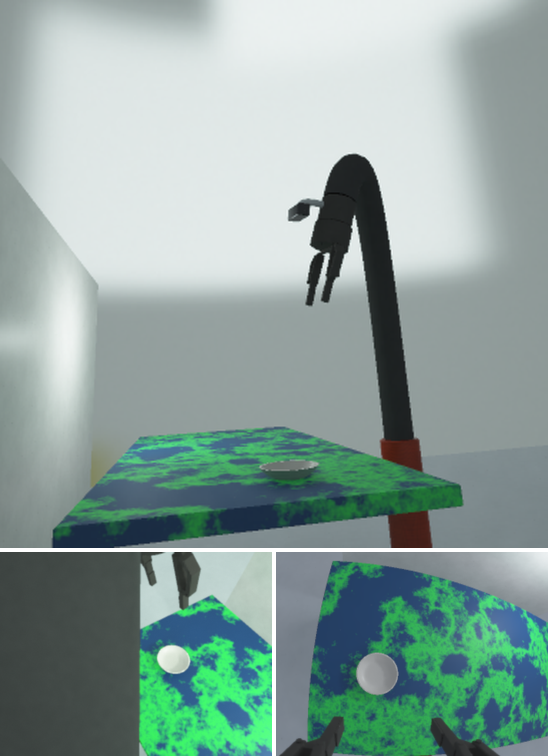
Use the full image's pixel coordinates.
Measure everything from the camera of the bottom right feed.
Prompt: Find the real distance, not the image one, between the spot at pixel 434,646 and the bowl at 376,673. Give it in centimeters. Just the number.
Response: 18.2

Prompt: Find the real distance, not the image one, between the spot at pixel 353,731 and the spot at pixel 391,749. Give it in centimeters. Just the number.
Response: 11.4

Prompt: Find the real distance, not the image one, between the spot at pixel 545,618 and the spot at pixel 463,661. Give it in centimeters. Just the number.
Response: 225.2

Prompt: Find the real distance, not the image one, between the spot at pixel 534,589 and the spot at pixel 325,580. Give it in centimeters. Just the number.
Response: 137.9

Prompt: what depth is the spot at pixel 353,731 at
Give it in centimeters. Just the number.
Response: 40.5

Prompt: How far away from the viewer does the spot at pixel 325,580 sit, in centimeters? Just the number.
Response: 118.2

